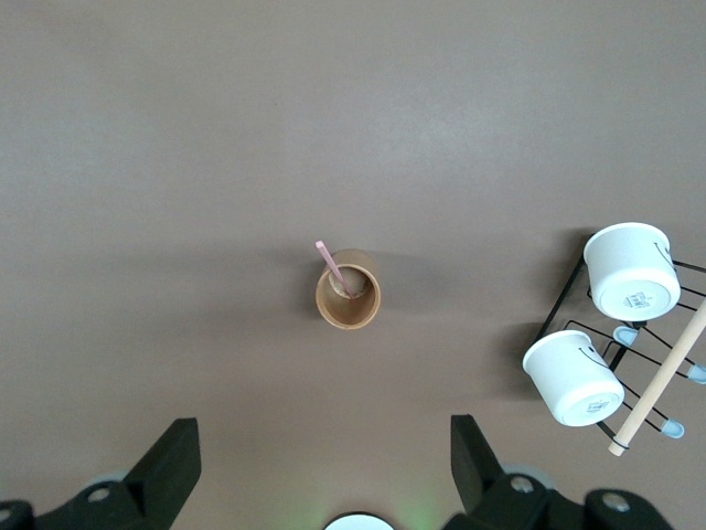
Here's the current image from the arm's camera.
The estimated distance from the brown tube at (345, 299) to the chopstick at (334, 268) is 4 inches.
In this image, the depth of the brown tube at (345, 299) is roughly 24 inches.
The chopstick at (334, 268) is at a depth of 20 inches.
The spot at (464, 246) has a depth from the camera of 25 inches.
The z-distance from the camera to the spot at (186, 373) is 27 inches.
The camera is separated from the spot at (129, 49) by 23 inches.
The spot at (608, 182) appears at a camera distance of 24 inches.
